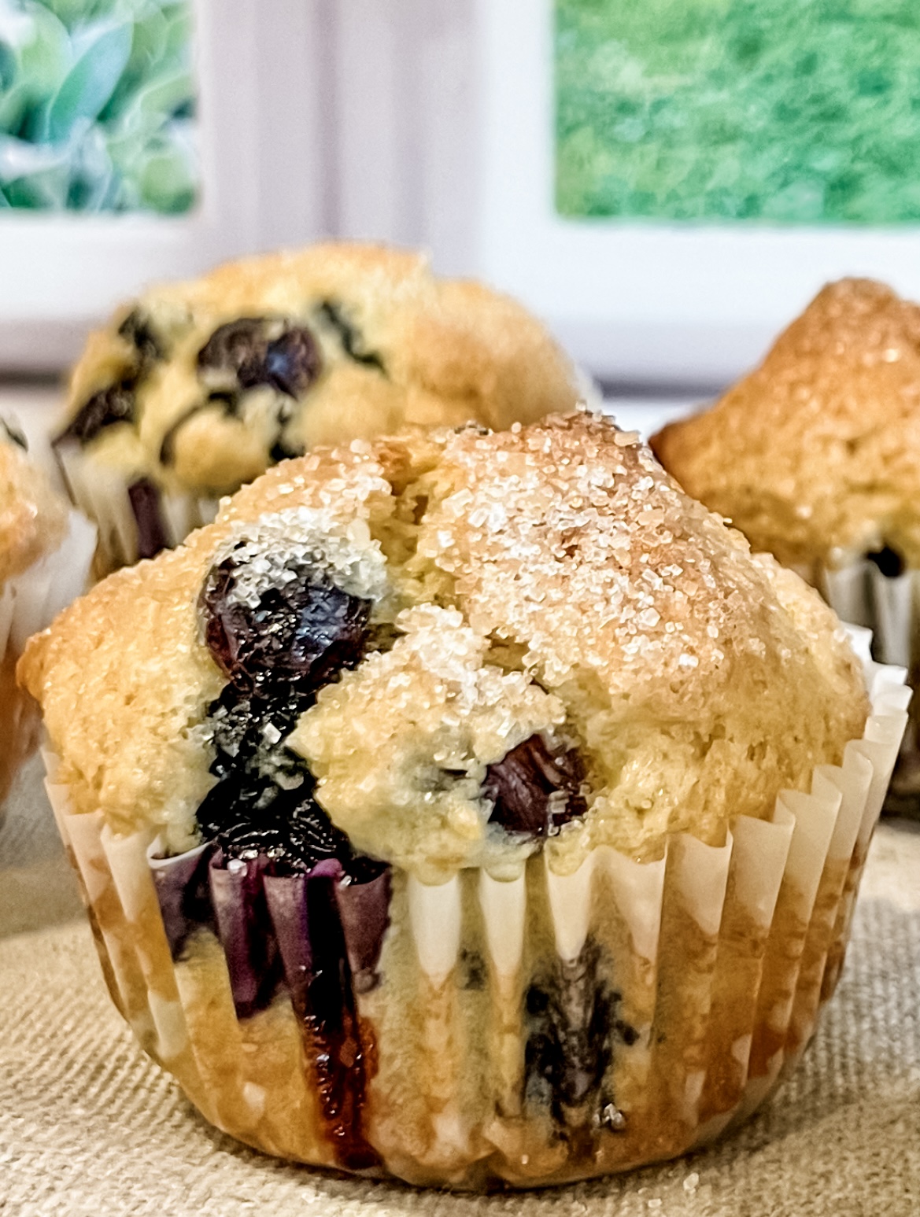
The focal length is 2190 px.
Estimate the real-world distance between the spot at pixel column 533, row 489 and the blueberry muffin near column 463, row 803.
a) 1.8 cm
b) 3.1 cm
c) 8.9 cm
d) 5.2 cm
b
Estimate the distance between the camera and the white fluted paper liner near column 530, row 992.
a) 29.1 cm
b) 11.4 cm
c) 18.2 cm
c
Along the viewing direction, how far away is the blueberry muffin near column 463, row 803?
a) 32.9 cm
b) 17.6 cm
b
